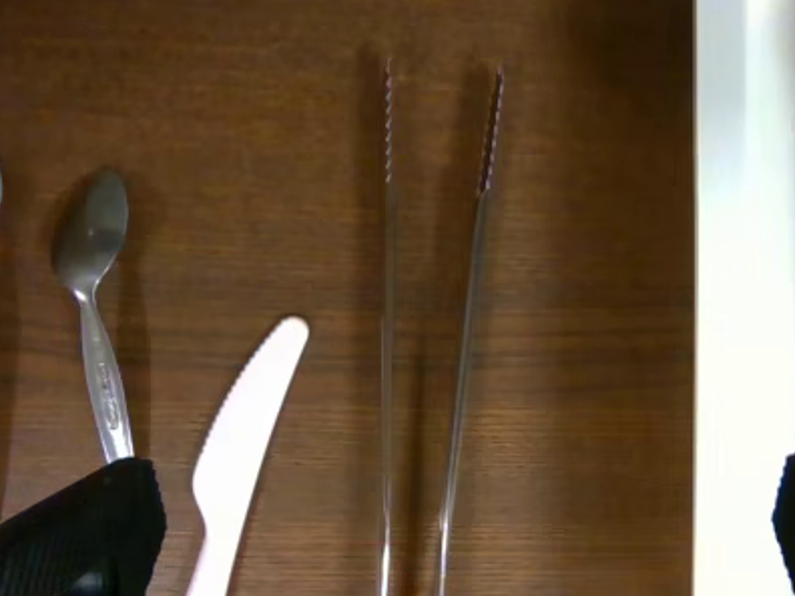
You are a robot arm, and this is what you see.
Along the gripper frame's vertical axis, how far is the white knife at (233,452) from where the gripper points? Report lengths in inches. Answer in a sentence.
The gripper's vertical error to the white knife at (233,452), expressed in its own frame, is 3.8 in down.

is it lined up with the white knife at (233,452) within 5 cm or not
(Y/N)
N

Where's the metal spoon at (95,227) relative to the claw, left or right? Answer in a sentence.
To center on the metal spoon at (95,227), the arm must translate left.

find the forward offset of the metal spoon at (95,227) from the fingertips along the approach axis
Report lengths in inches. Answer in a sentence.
To be level with the metal spoon at (95,227), the gripper must still advance 5.7 in.

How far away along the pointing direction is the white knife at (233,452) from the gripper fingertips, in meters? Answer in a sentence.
Moving straight along its axis, the tool tip reaches the level of the white knife at (233,452) after 0.111 m.

